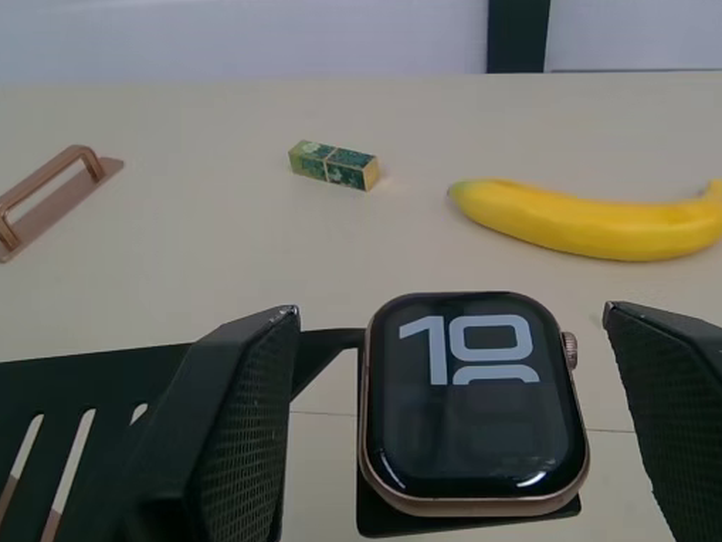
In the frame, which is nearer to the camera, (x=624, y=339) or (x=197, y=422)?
(x=197, y=422)

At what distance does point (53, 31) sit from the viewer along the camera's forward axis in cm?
73.9

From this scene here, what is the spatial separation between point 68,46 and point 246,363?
0.821 metres

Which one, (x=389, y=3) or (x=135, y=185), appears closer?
(x=135, y=185)

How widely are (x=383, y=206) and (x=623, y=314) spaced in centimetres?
31.7

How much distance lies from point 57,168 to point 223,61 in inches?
13.78

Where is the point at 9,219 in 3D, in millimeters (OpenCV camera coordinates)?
(-271, -40, 447)

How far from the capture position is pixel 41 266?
16.16 inches

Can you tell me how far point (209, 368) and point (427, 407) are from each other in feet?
0.117

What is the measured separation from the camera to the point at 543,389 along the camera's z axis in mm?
88

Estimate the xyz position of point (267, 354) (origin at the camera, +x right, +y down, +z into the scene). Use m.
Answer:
(-0.015, 0.013, 0.089)

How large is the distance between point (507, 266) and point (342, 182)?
0.491 ft

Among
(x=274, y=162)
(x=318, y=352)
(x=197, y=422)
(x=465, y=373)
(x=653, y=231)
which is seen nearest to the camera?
(x=197, y=422)

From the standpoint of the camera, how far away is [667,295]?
31.9cm

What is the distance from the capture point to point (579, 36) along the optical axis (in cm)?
62.2

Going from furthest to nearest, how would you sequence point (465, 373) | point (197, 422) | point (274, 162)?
point (274, 162), point (465, 373), point (197, 422)

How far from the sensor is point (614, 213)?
329mm

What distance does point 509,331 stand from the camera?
97mm

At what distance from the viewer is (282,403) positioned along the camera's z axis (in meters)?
0.097

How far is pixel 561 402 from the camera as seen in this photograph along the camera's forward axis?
3.40 inches

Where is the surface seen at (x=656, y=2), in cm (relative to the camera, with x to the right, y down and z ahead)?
(31.9, -29.1, 58.0)

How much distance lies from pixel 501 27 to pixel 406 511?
0.645 metres

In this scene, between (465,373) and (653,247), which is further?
(653,247)
